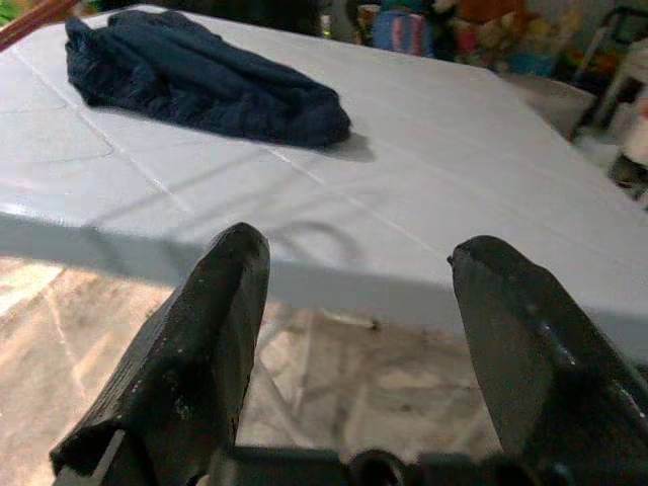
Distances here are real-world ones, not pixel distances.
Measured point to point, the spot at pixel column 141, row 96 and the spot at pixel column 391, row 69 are 49.5 cm apart.
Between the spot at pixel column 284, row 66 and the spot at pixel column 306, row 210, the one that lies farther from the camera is the spot at pixel column 284, row 66.
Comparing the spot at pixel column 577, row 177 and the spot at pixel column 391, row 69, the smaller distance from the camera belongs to the spot at pixel column 577, row 177.
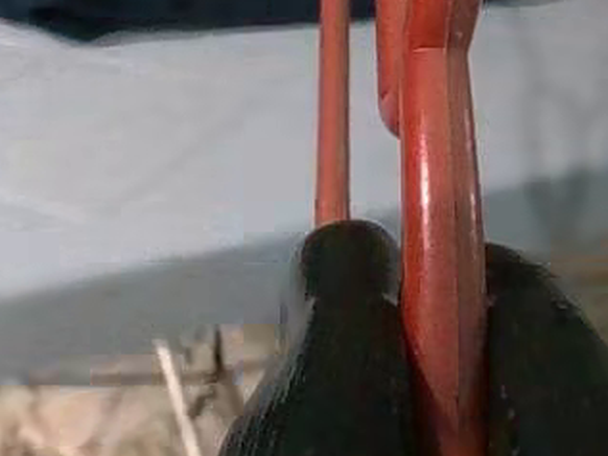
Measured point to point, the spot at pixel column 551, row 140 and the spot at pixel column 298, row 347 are 28.4 cm apart.
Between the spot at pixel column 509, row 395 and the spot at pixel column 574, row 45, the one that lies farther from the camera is the spot at pixel column 574, row 45.
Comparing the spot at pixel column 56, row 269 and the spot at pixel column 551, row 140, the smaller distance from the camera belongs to the spot at pixel column 56, row 269.
